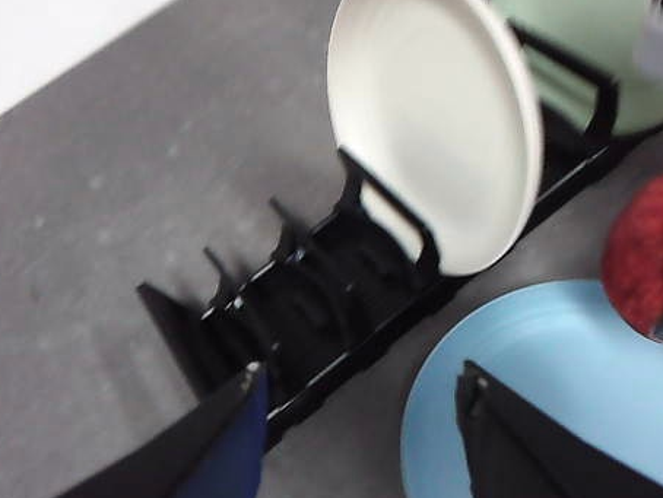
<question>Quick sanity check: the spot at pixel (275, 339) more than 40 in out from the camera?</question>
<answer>no</answer>
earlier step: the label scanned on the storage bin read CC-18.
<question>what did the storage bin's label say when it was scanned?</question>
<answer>it said CC-18</answer>
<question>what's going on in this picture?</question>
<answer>a gripper is over a grey surface with a black dish rack holding plates, next to a light blue plate and a round red object.</answer>
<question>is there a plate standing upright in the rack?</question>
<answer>yes, there is</answer>
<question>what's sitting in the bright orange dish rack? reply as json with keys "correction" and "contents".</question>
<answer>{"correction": "the dish rack is black, not bright orange", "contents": "a cream-white plate and a pale green dish"}</answer>
